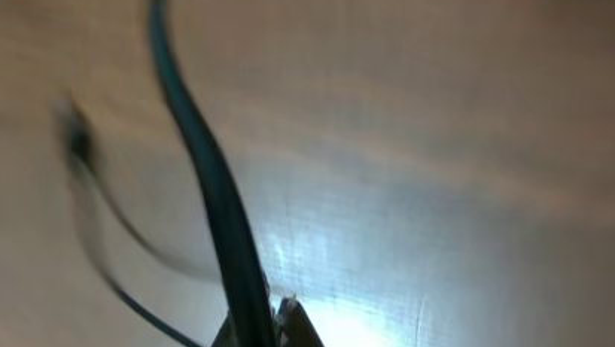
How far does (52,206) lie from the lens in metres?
0.305

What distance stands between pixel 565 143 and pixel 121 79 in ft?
0.737

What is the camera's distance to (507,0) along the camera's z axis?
205 millimetres

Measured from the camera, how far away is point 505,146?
215mm

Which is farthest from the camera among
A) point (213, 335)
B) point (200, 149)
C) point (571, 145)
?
point (213, 335)

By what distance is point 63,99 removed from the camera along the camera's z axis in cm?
28.6

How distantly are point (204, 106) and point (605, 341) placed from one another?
21.4 cm

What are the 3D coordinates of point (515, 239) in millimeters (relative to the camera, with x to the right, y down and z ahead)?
(90, 29, 221)

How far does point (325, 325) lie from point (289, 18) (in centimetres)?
15.8

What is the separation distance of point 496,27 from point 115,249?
0.796 ft

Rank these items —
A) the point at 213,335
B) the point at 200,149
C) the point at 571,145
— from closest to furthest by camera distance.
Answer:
the point at 571,145, the point at 200,149, the point at 213,335

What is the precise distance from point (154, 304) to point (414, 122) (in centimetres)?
19.0

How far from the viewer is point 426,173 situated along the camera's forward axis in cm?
22.8

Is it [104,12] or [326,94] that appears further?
[104,12]

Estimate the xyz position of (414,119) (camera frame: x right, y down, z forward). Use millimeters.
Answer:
(48, -24, 225)

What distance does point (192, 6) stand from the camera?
0.248 m

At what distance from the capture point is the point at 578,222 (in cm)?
21.2

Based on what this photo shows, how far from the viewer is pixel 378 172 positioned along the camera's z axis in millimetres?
234

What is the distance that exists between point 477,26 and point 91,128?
0.715 feet

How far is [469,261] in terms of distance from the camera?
0.750ft

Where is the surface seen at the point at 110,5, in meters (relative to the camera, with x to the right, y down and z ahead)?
(-0.111, -0.096, 0.263)

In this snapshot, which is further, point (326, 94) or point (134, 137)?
point (134, 137)

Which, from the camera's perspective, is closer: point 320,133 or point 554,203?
point 554,203
